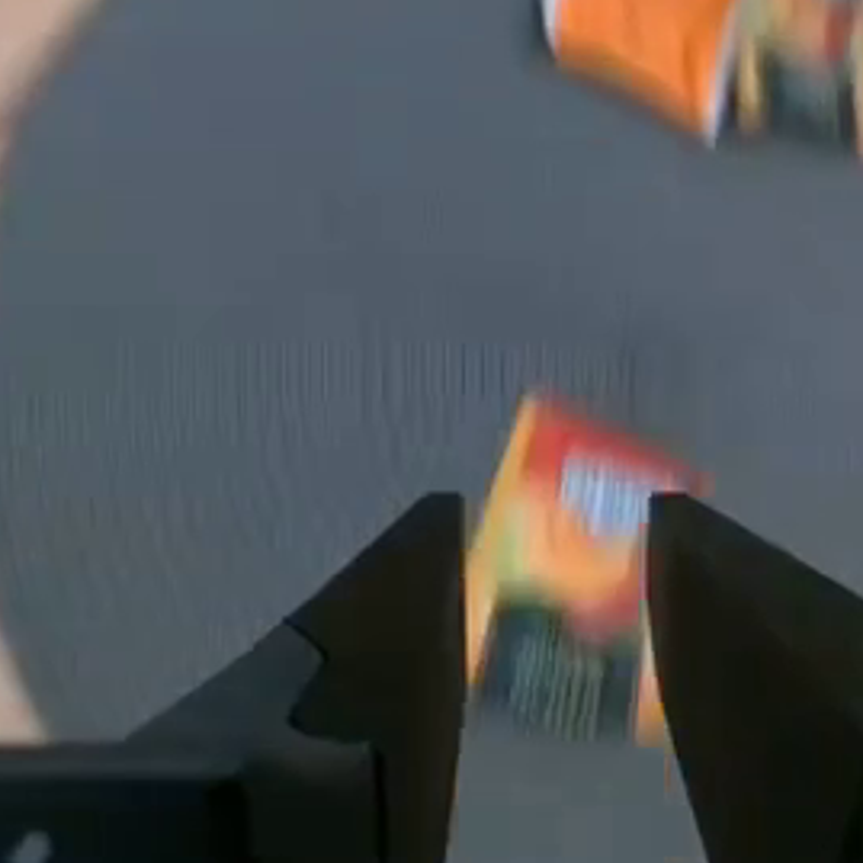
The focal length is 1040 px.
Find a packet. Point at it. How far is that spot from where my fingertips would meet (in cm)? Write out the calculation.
Where the fingertips would meet: at (563, 547), depth ≈ 11.0 cm
Packet: at (563, 595), depth ≈ 27.2 cm
Forward = object depth - fingertip depth = 27.2 - 11.0 = 16.2 cm
Right of the fingertips ≈ 1.5 cm
Down from the fingertips ≈ 4.1 cm
Straight-line distance = sqrt(forward^2 + right^2 + down^2) = sqrt(16.2^2 + 1.5^2 + 4.1^2) = 16.8 cm
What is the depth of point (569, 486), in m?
0.28
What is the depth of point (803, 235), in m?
0.33
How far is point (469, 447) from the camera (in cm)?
27.7
